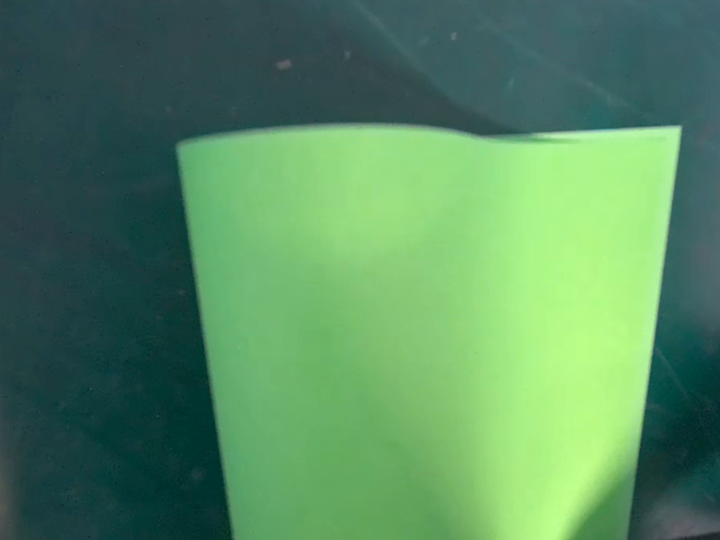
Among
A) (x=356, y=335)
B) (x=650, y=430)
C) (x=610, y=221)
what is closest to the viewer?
(x=356, y=335)

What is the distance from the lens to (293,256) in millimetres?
67

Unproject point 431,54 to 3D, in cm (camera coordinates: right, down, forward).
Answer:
(1.0, -3.0, 8.4)

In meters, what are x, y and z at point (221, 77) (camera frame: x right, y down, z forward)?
(-0.019, -0.024, 0.075)

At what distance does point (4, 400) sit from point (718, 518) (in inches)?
6.07

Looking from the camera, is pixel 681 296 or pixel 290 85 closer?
pixel 290 85

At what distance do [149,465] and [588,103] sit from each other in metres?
0.091

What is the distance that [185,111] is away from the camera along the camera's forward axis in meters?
0.074

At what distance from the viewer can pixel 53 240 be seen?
7.2cm

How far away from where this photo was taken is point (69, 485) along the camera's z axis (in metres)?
0.078

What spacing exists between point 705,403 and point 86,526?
0.412ft

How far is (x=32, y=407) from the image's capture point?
74 millimetres

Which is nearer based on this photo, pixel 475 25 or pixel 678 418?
pixel 475 25

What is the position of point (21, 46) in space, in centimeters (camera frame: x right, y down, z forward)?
(-4.2, -2.5, 6.7)

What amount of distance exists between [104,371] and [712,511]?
0.139m

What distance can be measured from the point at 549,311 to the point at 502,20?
1.69 inches

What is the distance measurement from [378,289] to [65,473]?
54mm

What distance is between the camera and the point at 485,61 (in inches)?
3.43

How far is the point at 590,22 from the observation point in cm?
9.2

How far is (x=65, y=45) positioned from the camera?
0.069 metres

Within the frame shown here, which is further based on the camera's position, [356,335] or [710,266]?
[710,266]

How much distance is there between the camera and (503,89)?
0.292 ft

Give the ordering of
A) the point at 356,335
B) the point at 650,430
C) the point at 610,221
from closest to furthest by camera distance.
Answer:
the point at 356,335
the point at 610,221
the point at 650,430
